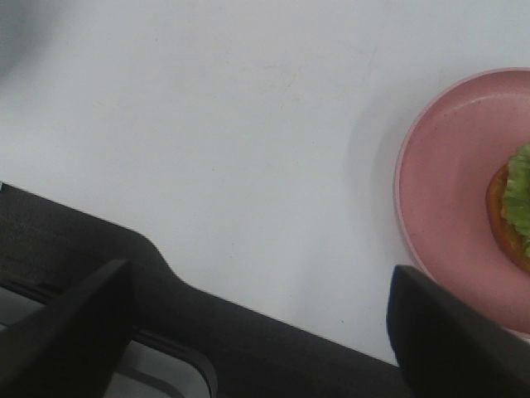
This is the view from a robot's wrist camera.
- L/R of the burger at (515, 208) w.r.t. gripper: right
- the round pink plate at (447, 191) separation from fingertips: 24.5 cm
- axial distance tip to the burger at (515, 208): 15.6 cm
